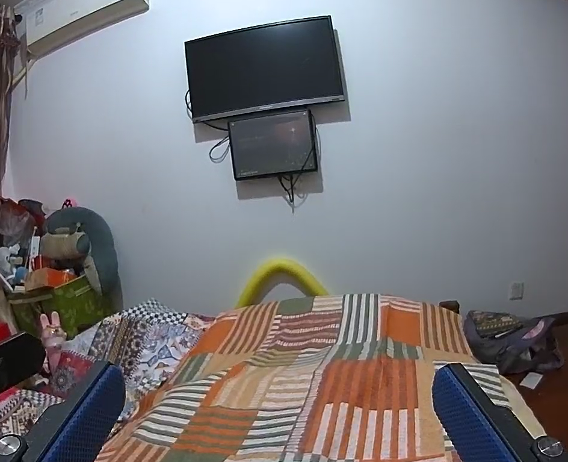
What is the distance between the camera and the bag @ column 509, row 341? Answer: 4.5 feet
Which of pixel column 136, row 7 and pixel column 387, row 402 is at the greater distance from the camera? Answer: pixel column 136, row 7
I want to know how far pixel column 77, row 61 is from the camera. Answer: 5.9 feet
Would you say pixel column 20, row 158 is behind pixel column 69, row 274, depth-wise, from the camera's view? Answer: yep
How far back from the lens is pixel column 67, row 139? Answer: 6.2 feet
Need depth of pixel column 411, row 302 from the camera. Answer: 3.3 feet
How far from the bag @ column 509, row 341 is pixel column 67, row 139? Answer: 8.3 feet
